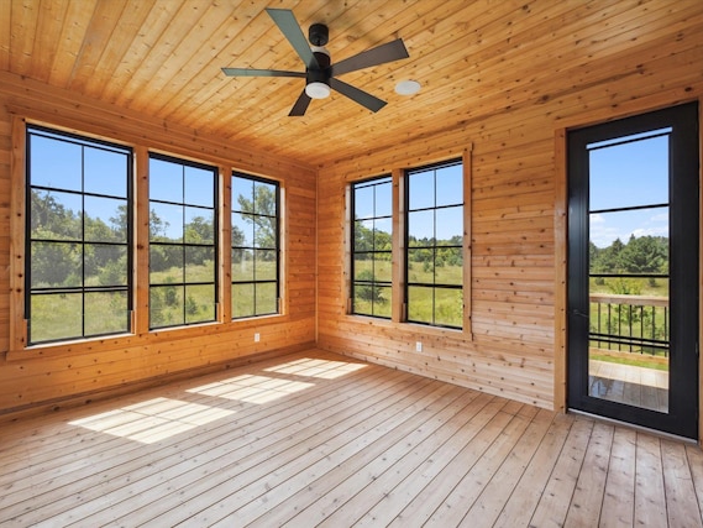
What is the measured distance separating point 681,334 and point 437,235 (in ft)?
7.33

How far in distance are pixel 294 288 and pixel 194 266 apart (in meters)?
1.45

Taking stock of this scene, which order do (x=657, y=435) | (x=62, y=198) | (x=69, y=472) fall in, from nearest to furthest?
(x=69, y=472)
(x=657, y=435)
(x=62, y=198)

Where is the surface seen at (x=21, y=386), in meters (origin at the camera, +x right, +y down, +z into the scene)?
(-2.79, 1.04, 2.86)

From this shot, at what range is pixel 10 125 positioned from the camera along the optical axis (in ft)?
9.29

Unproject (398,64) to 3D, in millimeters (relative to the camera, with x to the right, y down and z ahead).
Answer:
(364, -1546, 2658)

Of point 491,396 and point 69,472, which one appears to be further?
point 491,396

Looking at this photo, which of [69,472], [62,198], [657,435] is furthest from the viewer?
[62,198]

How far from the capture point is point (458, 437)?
264cm

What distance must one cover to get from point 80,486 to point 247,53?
3.02 metres

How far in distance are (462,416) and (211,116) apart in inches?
151

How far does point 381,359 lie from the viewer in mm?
4445

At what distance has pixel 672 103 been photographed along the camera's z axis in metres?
2.56

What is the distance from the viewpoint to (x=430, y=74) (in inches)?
110

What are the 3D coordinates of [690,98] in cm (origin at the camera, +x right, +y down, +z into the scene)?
(244, -119, 249)

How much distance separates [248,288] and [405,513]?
3.35 m

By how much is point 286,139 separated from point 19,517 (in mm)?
3856

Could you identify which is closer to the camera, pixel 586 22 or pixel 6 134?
pixel 586 22

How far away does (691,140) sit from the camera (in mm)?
2510

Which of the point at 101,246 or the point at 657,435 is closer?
the point at 657,435

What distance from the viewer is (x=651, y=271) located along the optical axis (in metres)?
2.68

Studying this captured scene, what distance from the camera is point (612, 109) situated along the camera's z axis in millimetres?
2800

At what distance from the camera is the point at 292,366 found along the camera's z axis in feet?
14.3
